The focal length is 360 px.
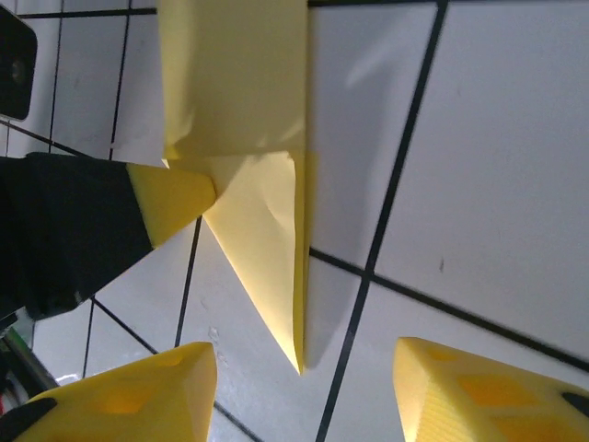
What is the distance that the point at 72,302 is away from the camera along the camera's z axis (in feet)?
0.465

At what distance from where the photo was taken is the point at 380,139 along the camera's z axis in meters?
0.136

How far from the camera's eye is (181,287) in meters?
0.208

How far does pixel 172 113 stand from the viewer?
20.7cm

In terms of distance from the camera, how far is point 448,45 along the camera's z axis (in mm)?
120

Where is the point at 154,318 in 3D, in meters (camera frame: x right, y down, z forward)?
(-0.087, 0.058, 0.225)

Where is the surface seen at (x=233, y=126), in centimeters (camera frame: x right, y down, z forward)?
(-3.0, -4.9, 17.9)

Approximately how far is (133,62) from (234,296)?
16.2 cm

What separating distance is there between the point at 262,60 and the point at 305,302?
11.1cm

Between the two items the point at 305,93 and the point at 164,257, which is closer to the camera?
the point at 305,93

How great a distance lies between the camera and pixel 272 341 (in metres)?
0.169

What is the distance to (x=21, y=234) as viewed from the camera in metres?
0.136

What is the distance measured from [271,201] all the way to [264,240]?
1.9cm

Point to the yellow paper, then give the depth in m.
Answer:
(241, 91), 0.175 m

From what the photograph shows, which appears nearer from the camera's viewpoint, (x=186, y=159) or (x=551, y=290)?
(x=551, y=290)

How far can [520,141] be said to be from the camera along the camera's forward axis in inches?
4.32

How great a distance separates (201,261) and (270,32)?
0.390ft

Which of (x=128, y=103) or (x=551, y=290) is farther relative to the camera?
(x=128, y=103)
